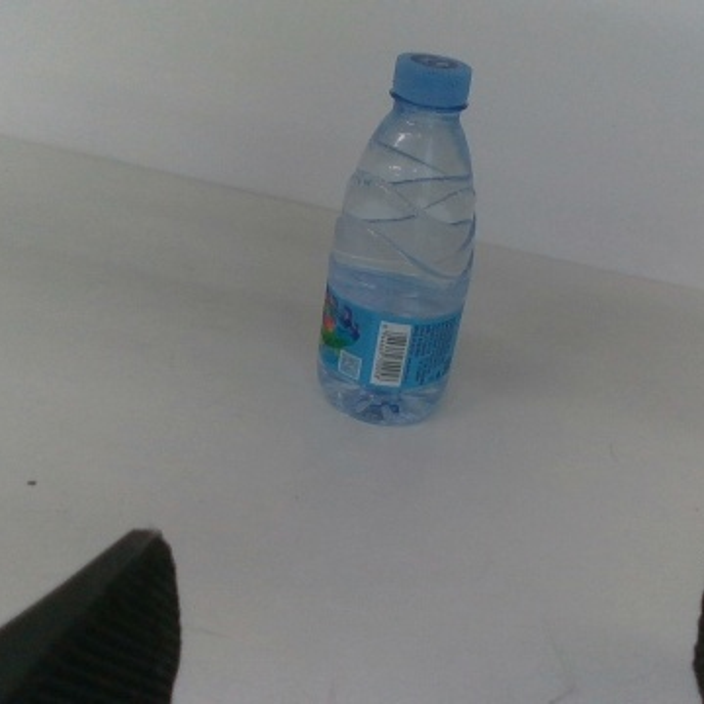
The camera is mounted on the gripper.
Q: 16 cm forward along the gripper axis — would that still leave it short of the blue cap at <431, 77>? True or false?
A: true
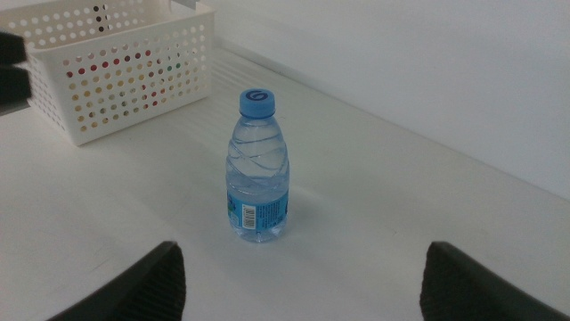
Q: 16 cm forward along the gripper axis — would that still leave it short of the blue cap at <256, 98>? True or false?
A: true
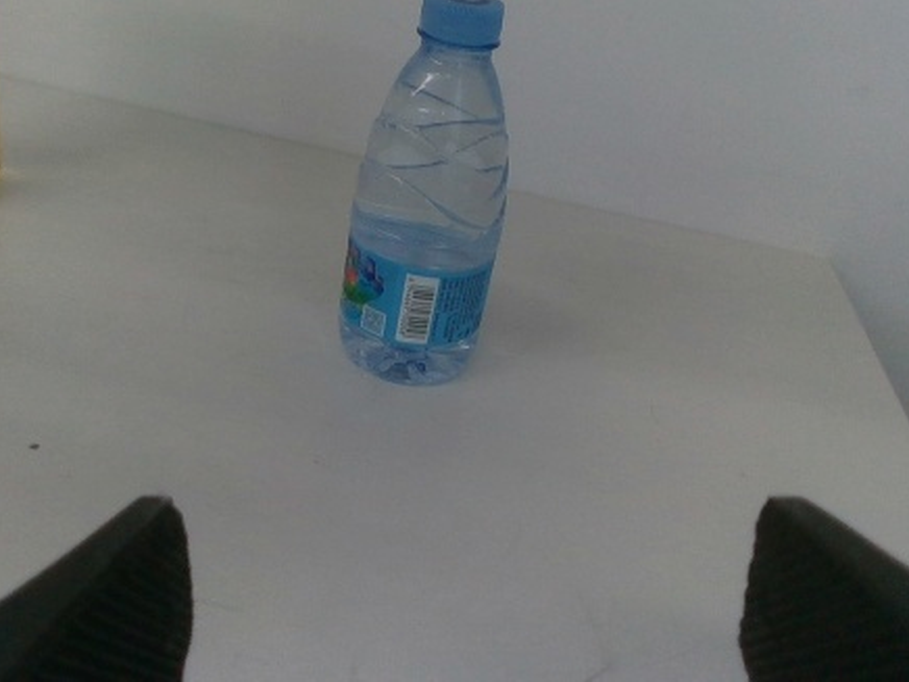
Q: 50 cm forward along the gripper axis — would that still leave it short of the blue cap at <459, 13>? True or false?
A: false
